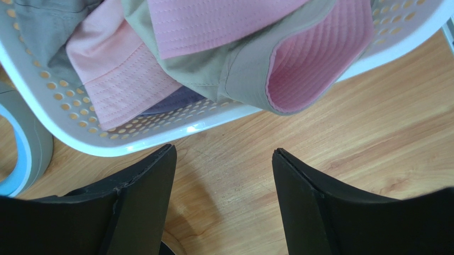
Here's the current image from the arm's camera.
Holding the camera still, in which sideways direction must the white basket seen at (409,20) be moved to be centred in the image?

Left

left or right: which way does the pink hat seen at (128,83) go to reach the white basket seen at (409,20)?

Right

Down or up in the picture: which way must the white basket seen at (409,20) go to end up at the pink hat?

Down

